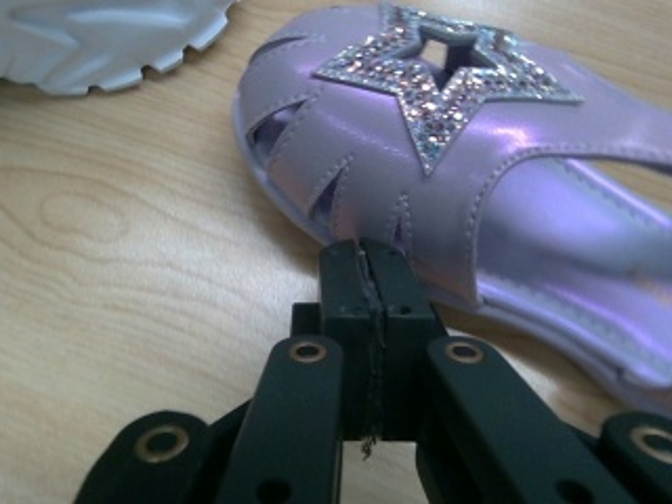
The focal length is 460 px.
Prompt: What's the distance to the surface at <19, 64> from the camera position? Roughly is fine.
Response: 12 centimeters

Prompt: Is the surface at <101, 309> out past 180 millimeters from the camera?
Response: no

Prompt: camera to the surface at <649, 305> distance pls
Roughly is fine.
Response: 12 centimeters

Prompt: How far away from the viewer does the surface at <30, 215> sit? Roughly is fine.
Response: 12 centimeters

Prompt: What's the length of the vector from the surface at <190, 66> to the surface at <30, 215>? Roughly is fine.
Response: 7 centimeters

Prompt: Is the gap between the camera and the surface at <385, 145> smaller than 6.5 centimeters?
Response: no

